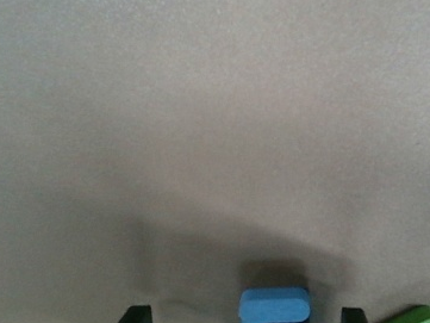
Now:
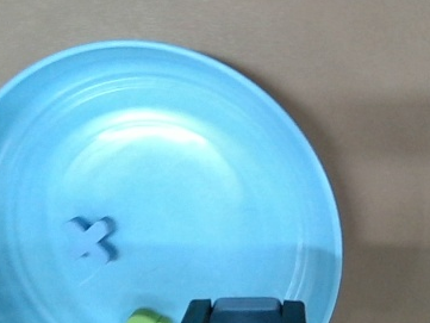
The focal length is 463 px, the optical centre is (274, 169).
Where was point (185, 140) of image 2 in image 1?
out of view
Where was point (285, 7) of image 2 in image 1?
out of view
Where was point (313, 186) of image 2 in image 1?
out of view
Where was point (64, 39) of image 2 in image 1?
out of view
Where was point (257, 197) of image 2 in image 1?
out of view
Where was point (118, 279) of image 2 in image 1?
out of view
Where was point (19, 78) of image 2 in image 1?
out of view
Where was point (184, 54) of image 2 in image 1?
out of view
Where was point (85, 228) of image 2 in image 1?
out of view
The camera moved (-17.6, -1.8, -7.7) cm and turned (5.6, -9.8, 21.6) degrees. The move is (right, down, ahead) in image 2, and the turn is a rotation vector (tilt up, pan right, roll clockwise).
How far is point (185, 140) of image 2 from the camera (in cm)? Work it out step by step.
In image 1: out of view, so can't triangulate
Estimated depth ≈ 23.6 cm
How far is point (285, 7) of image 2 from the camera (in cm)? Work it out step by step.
In image 1: out of view, so can't triangulate
Estimated depth ≈ 22.4 cm
